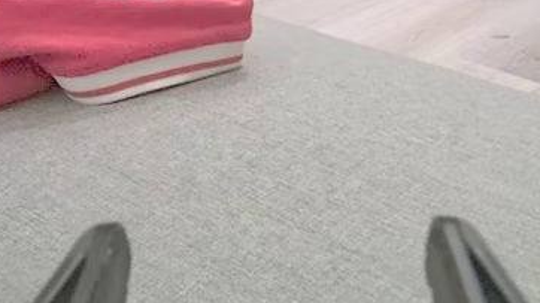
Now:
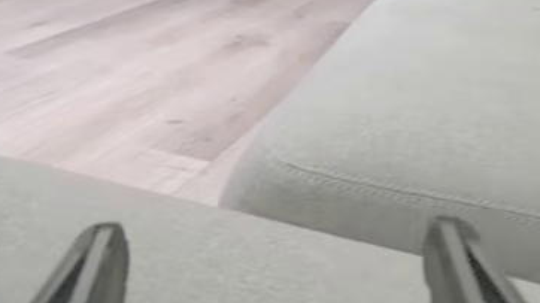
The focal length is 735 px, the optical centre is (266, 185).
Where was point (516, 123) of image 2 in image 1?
out of view
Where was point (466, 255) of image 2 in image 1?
on the gripper
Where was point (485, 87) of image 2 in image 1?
out of view
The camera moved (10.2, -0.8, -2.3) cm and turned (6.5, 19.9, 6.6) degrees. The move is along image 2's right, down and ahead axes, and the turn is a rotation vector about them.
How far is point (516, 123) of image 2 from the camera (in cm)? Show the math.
Same point in image 1: out of view, so can't triangulate
Estimated depth ≈ 61.2 cm
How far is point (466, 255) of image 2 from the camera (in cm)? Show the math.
Same point in image 1: it moves with the camera, so can't triangulate
Estimated depth ≈ 9.7 cm
